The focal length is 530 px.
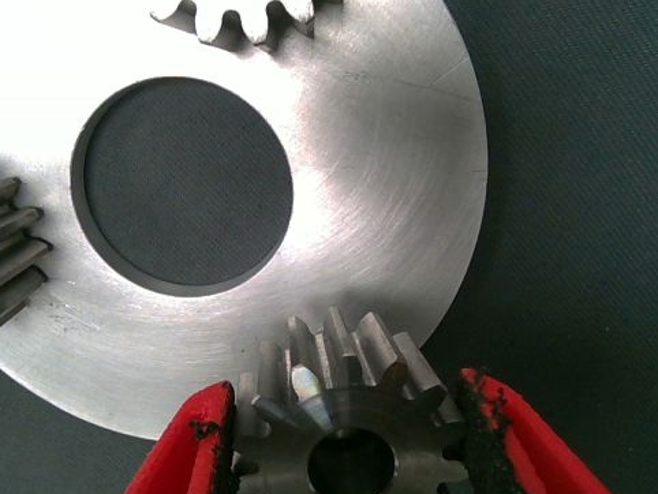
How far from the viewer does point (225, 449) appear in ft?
0.258

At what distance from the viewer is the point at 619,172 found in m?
0.128

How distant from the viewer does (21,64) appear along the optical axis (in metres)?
0.107

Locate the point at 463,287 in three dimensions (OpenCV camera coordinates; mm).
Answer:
(33, 10, 132)

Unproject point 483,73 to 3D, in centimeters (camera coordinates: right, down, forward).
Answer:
(3.5, -3.9, 11.9)

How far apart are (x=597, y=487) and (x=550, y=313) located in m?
0.076

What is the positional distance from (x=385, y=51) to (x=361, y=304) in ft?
0.188

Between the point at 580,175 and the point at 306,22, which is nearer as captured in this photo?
the point at 306,22

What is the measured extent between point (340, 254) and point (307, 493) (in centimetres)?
5.4

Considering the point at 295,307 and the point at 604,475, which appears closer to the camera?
the point at 295,307

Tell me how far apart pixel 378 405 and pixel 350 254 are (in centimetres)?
4.6

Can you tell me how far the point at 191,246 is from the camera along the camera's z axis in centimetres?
12.7

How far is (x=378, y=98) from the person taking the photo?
0.113 metres

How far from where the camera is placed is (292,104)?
0.370 ft

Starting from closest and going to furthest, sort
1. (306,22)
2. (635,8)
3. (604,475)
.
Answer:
(306,22) < (635,8) < (604,475)

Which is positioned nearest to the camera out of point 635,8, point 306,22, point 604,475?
point 306,22

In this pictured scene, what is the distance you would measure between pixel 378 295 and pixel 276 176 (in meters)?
0.037

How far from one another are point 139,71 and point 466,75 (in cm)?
6.9

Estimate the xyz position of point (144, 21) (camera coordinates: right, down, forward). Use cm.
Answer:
(-3.8, -4.6, 10.6)

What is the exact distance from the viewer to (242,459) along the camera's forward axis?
85 millimetres

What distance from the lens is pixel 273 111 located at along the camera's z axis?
0.371 ft

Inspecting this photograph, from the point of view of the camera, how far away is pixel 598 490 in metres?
0.065

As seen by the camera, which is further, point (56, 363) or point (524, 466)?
point (56, 363)
